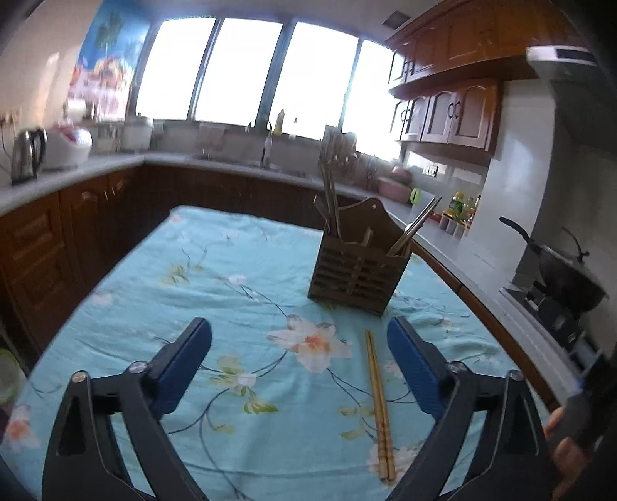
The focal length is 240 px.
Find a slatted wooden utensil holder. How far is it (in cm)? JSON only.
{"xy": [352, 273], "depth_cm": 37.5}
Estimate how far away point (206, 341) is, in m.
0.10
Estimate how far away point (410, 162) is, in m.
1.85
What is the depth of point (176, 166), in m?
1.22
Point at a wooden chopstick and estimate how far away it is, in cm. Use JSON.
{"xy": [384, 428], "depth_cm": 19.3}
